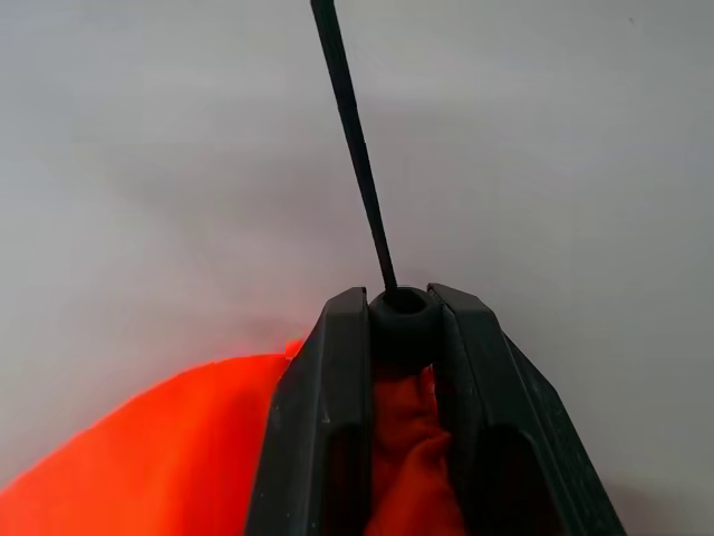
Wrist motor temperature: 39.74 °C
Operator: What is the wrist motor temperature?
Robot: 39.74 °C
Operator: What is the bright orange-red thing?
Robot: A piece of fabric
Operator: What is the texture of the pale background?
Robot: It looks smooth and plain, with soft shading.
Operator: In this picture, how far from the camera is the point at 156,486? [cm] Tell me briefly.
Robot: It's roughly 8.8 centimetres from the lens.
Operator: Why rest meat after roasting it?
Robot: Resting helps the meat hold on to its juices when it is cut.
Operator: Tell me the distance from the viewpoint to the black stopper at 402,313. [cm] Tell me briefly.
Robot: 8.7 centimetres from the camera.
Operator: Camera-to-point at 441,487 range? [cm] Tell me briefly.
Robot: 6.7 centimetres from the camera.
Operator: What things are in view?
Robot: A dark gripper, a small black rounded piece with a thin dark strip rising from it, bright fabric, and a pale surface.
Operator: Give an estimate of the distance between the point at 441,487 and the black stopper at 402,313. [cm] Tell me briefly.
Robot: My estimate is 3.2 centimetres.
